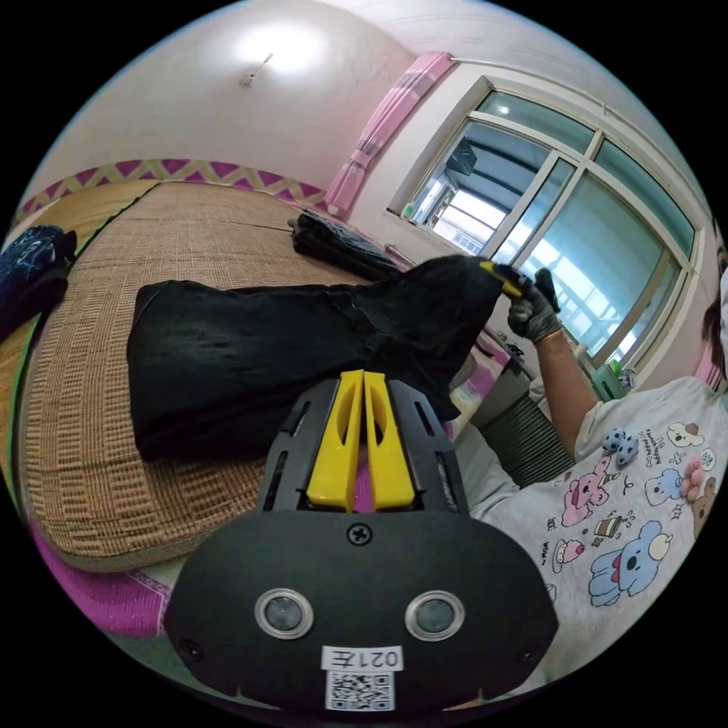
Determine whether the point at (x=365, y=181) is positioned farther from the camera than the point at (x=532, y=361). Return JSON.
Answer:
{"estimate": true}
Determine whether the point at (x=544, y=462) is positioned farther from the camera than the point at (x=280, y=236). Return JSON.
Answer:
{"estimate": true}
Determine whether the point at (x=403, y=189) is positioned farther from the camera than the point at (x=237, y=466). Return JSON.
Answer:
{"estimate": true}
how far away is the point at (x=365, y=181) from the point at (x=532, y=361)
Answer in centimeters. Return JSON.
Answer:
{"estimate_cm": 195.4}
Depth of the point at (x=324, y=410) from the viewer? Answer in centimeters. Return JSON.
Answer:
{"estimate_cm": 9.2}
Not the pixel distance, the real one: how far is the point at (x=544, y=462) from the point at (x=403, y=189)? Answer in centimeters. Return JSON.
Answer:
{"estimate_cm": 211.4}
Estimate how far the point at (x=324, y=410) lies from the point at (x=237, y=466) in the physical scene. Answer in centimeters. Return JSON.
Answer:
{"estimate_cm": 12.1}
